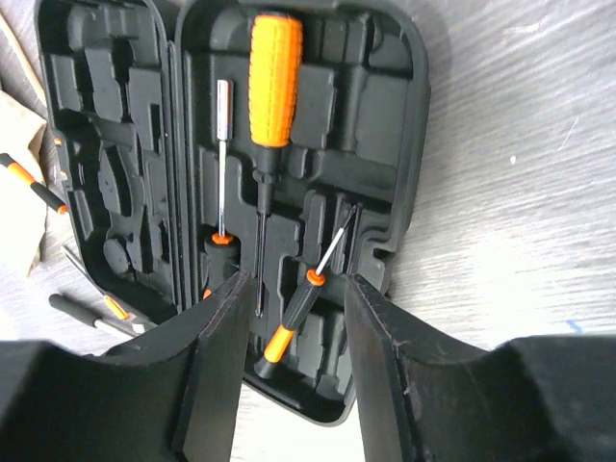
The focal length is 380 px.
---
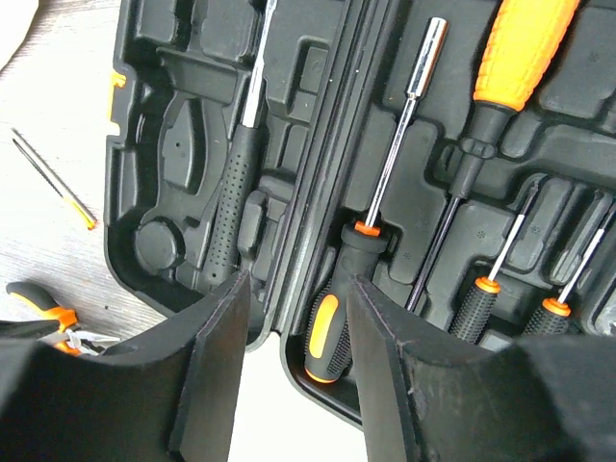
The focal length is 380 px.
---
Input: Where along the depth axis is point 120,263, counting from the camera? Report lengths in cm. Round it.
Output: Somewhere near 28 cm.
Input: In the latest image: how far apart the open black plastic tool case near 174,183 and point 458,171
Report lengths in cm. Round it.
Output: Best guess: 17 cm.
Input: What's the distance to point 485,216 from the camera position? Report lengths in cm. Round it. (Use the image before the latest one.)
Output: 18 cm or so.
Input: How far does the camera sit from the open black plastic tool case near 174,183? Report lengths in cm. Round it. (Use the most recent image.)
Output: That's 25 cm.
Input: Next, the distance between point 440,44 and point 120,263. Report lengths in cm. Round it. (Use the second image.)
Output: I get 25 cm.
